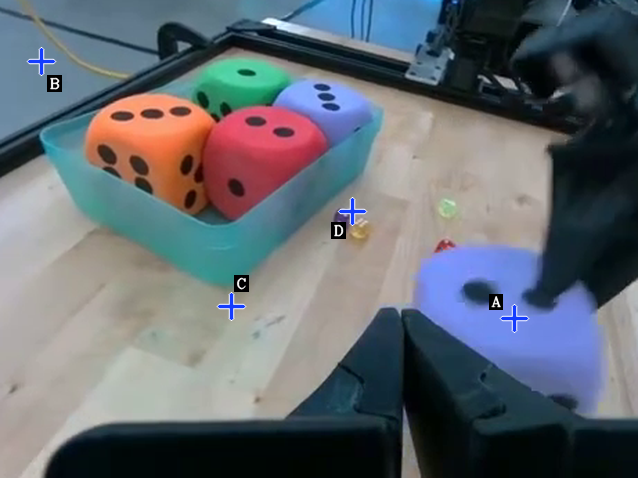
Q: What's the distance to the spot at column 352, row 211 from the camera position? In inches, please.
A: 17.0 inches.
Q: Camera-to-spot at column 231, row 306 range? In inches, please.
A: Somewhere near 13.1 inches.
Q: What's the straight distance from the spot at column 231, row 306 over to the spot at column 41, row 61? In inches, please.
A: 117.4 inches
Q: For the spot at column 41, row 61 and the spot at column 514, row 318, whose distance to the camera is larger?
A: The spot at column 41, row 61 sits farther back.
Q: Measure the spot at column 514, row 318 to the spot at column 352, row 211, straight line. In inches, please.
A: About 9.9 inches, straight-line.
